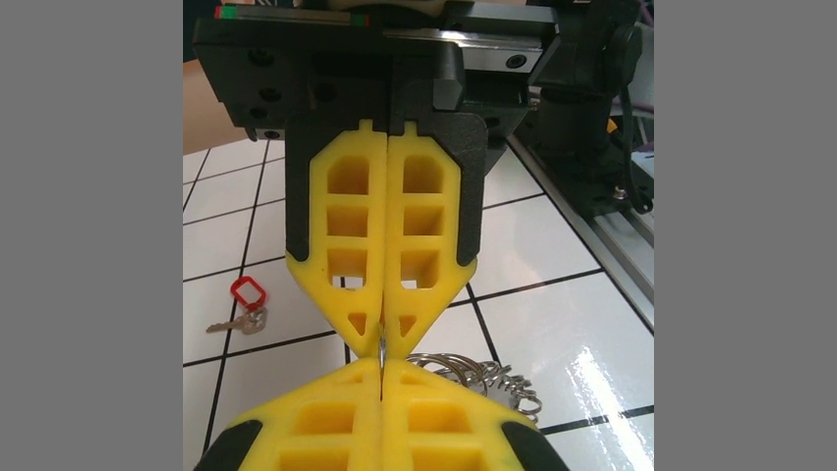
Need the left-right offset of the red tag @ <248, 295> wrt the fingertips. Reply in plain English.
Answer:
I need to move sideways to line up with the red tag @ <248, 295>, and the move is 4.6 inches left.
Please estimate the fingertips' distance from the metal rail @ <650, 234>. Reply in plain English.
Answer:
The metal rail @ <650, 234> is located 11.9 inches from the end effector's fingertips.
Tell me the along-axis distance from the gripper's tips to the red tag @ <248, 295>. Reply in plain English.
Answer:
In the gripper's forward direction, the gap from the tips to the red tag @ <248, 295> measures 8.6 inches.
